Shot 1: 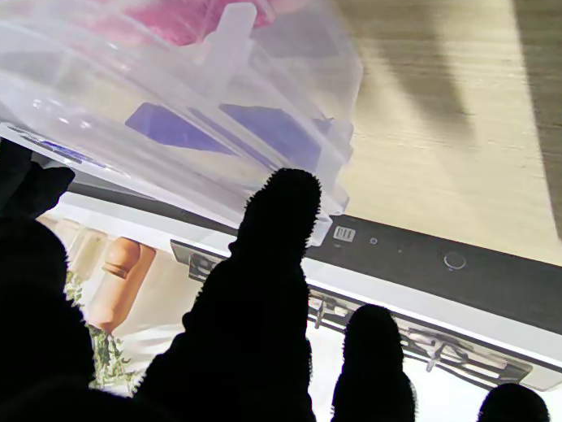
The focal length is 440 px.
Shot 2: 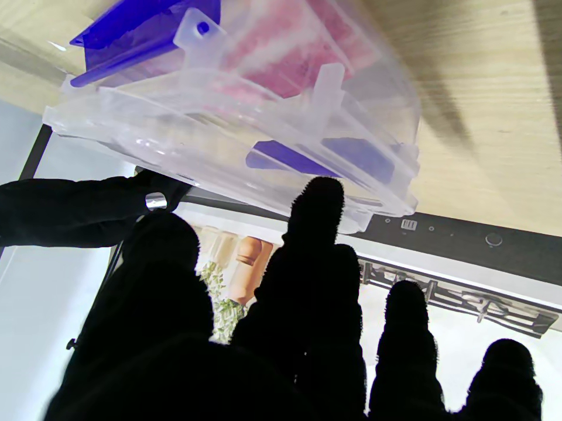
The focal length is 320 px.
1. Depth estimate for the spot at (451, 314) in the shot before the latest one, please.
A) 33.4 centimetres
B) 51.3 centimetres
B
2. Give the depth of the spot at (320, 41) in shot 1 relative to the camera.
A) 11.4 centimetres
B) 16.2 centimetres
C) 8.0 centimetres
B
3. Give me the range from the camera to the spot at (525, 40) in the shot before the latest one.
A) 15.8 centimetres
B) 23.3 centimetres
A
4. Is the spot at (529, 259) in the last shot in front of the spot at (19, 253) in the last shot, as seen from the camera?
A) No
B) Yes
B
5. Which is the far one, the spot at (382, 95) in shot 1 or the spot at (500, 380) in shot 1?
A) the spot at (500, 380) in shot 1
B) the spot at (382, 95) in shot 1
A
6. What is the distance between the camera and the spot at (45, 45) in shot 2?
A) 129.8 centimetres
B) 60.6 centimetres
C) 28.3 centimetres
C
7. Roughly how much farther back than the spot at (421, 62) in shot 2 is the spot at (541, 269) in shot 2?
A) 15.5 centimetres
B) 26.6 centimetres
B
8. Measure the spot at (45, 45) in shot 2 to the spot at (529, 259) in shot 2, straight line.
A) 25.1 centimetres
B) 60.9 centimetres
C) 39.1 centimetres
B
